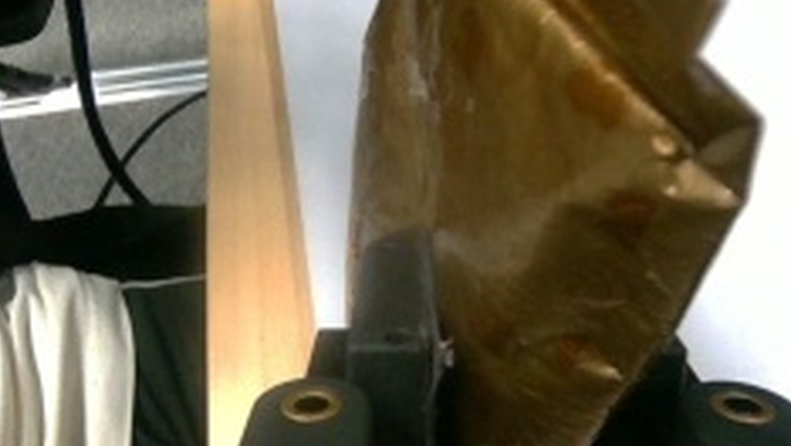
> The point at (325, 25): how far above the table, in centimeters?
0.0 centimeters.
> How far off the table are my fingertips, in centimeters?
19.7 centimeters.
